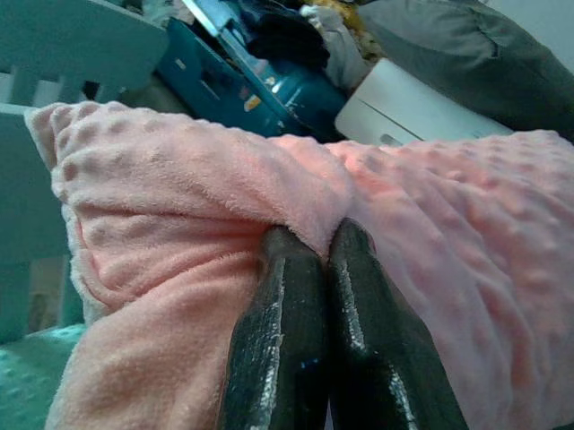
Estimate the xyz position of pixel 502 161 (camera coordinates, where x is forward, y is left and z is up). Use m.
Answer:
(0.231, -0.139, 0.036)

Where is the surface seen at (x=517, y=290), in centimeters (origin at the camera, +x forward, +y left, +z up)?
(16.5, -10.6, -3.4)

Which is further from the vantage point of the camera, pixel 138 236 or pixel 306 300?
pixel 138 236

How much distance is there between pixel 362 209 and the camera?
4.79 inches

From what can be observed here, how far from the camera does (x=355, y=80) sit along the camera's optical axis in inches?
39.74

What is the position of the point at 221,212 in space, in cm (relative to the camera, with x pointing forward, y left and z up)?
(10.6, 1.9, 0.1)

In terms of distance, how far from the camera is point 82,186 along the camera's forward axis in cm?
14.0

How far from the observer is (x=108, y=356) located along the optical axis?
79 mm

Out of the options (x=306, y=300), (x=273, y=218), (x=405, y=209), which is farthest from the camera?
(x=405, y=209)

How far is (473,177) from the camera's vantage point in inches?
8.06

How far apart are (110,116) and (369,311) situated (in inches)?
6.08

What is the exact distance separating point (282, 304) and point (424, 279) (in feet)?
0.271

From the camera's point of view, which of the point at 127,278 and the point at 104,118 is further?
the point at 104,118

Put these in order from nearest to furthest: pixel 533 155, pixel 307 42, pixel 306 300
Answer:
1. pixel 306 300
2. pixel 533 155
3. pixel 307 42

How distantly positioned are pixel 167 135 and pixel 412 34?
2.405 ft

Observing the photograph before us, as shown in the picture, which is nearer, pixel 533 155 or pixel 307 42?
pixel 533 155

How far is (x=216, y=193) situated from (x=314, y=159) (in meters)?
0.043

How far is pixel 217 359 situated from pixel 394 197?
0.100 metres

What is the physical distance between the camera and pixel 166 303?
0.090 meters

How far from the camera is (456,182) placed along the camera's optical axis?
19.2 cm

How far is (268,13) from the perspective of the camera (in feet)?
2.822

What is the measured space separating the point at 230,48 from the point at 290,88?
0.242 metres

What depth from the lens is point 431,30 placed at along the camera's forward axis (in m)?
0.674
